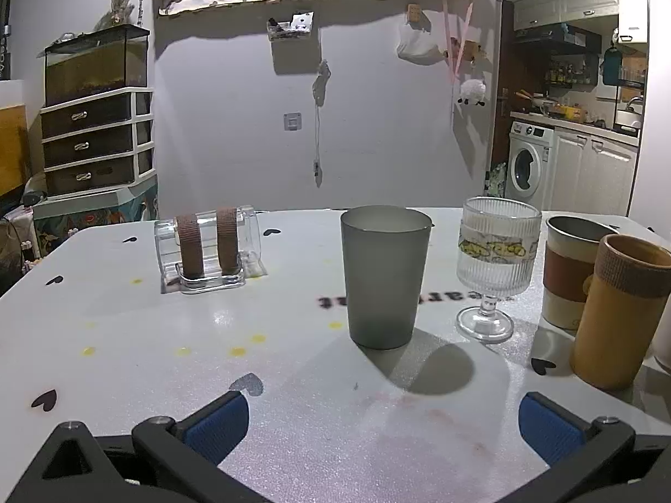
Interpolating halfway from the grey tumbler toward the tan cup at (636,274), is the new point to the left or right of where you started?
right
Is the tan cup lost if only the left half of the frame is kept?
yes
